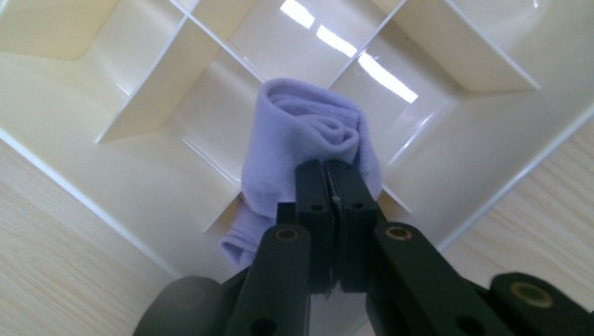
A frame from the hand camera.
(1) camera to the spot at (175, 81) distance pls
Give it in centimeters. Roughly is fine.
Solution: The spot at (175, 81) sits about 14 cm away.
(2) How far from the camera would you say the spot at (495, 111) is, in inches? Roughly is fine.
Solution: About 5 in.
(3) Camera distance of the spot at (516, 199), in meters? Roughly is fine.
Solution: It's about 0.16 m away.
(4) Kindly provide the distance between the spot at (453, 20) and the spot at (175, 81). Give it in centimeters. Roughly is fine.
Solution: Estimated: 12 cm.
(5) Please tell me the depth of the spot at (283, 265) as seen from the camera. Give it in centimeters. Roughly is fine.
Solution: Estimated at 6 cm.
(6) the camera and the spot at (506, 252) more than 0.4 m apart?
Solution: nope
